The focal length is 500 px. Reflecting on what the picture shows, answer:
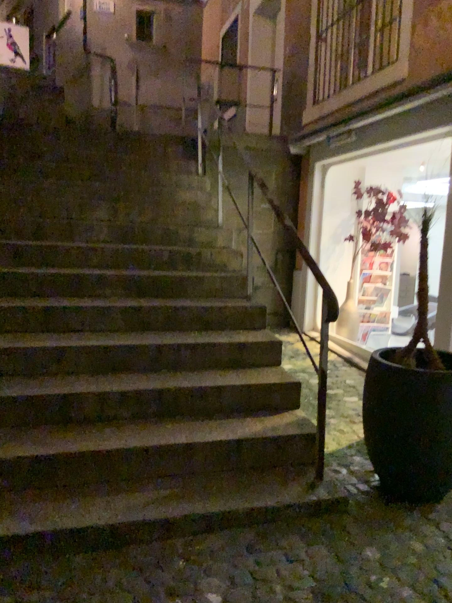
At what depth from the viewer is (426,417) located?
225cm

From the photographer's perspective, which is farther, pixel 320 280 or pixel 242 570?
pixel 320 280

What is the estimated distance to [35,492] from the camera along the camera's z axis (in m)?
2.13

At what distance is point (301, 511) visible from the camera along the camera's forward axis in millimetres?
2221

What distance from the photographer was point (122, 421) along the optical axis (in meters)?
2.51

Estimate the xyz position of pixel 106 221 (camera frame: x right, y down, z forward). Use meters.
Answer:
(-0.94, -0.58, 3.94)

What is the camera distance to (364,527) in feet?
7.04

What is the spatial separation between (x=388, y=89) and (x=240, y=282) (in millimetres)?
1796

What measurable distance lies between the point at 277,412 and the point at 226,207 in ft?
7.20

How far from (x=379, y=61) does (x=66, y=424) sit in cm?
377

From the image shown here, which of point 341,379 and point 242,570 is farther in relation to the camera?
point 341,379

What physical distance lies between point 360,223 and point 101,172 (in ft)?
8.15

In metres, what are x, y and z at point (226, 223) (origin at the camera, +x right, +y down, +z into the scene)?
(0.01, -0.59, 4.16)

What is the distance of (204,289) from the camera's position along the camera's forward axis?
11.6 ft

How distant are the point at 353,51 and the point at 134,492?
13.6 ft

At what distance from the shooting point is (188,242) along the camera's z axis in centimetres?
391

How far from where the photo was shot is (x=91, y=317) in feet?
10.1

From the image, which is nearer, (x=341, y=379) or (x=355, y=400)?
(x=355, y=400)

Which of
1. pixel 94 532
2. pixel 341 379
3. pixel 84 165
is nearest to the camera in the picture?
pixel 94 532

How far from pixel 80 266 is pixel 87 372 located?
1.04 meters

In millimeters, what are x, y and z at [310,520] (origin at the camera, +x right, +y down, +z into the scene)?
(374, 984, 2178)

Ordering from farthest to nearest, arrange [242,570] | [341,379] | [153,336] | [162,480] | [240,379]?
[341,379] > [153,336] > [240,379] > [162,480] > [242,570]

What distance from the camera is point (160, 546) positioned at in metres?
2.01
